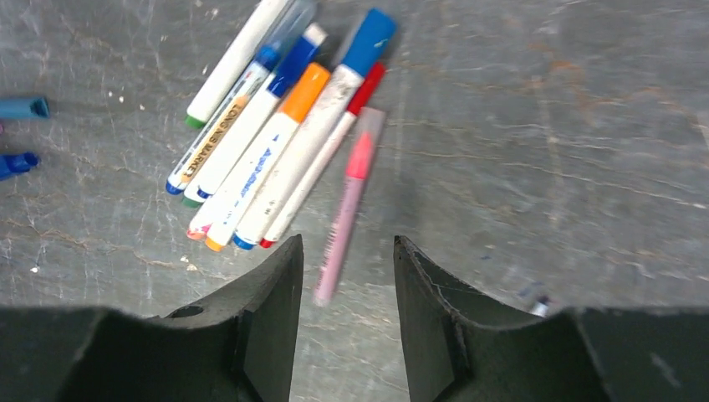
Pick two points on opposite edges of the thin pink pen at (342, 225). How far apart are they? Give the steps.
Actual size ≈ 12.4 cm
Edges: (321, 306), (374, 109)
Apparent size = √((374 - 321)² + (306 - 109)²) = 204 px
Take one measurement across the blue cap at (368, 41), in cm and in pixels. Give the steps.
Actual size ≈ 1.5 cm
Edges: (356, 34), (382, 50)
Apparent size = √((382 - 356)² + (50 - 34)²) = 31 px
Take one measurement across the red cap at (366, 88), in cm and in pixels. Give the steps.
Actual size ≈ 3.1 cm
Edges: (351, 113), (382, 64)
Apparent size = √((382 - 351)² + (113 - 64)²) = 58 px
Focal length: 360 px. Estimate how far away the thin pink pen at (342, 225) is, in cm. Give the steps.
Depth = focal length × actual size / apparent size = 360 × 12.4 / 204 = 21.9 cm
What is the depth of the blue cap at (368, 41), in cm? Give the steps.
Depth = focal length × actual size / apparent size = 360 × 1.5 / 31 = 17.4 cm
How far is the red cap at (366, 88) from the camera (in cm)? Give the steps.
Depth = focal length × actual size / apparent size = 360 × 3.1 / 58 = 19.2 cm
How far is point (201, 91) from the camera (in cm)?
19.9
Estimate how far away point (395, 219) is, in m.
0.214
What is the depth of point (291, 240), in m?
0.135
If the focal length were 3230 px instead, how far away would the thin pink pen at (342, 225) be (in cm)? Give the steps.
Depth = focal length × actual size / apparent size = 3230 × 12.4 / 204 = 196.3 cm
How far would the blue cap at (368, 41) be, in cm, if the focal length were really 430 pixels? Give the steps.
Depth = focal length × actual size / apparent size = 430 × 1.5 / 31 = 20.8 cm
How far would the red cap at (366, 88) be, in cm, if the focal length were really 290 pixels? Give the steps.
Depth = focal length × actual size / apparent size = 290 × 3.1 / 58 = 15.5 cm
